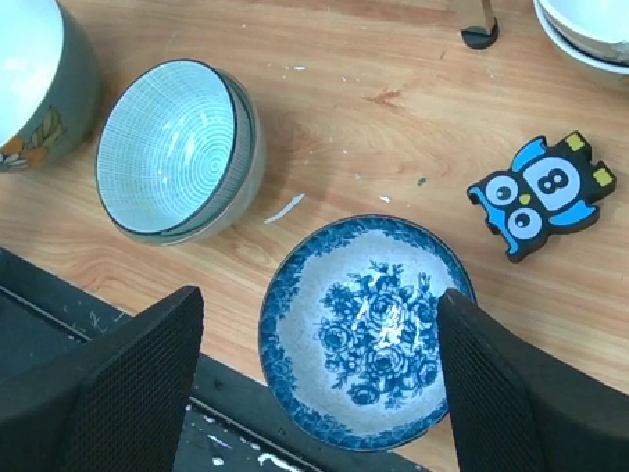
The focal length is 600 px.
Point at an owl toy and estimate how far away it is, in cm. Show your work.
Pixel: (536, 197)
Opposite edges: (491, 229), (592, 161)
Apparent span = sqrt((592 - 491)^2 + (229 - 161)^2) = 122 px
Physical span: about 6.5 cm
Distance from the camera = focal length * physical span / apparent span = 600 * 6.5 / 122 = 32.0 cm
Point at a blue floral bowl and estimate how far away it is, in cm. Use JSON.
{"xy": [349, 346], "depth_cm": 34.9}
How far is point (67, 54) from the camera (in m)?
0.43
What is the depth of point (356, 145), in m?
0.40
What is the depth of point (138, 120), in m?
0.40
